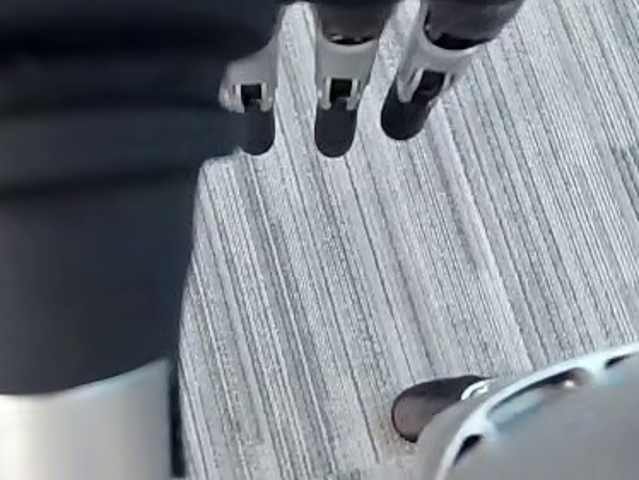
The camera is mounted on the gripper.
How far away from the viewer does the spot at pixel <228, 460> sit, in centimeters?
56.0 cm.
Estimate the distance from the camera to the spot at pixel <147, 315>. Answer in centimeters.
8.9 cm.
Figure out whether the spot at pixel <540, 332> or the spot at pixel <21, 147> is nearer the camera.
The spot at pixel <21, 147>.
